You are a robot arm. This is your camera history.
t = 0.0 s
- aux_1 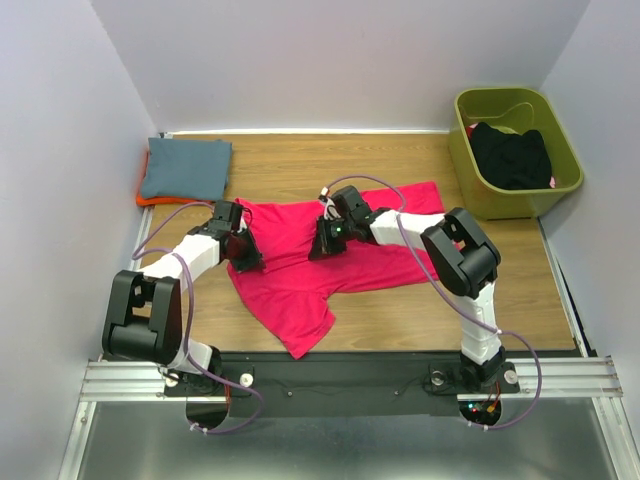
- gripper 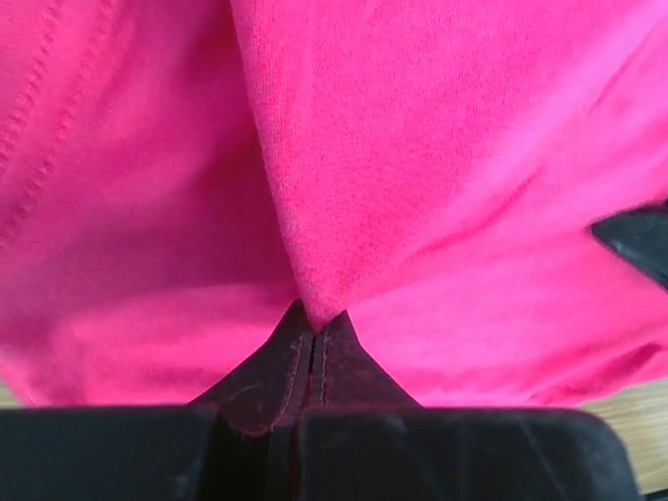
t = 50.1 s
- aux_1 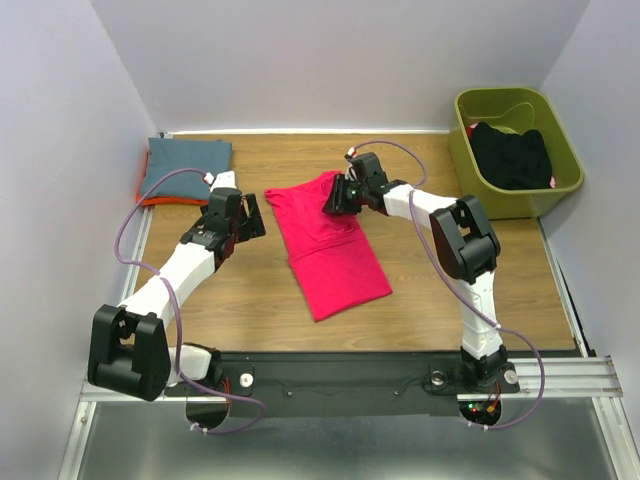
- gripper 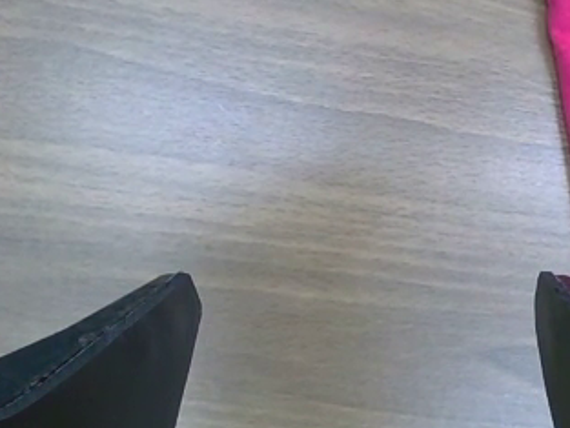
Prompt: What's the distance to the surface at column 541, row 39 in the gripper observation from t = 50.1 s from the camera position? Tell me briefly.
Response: It's about 24.6cm away.

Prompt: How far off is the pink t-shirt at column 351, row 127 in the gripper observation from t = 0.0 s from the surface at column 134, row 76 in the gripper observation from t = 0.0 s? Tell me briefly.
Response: It comes to 5.3cm.

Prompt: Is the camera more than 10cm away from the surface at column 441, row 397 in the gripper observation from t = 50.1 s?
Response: yes

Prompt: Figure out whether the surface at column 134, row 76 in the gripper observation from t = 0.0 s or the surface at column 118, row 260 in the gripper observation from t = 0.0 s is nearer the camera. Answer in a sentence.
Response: The nearer one is the surface at column 134, row 76 in the gripper observation from t = 0.0 s.

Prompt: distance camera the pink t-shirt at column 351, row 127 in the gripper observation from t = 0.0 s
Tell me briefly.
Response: It's about 13.6cm away.

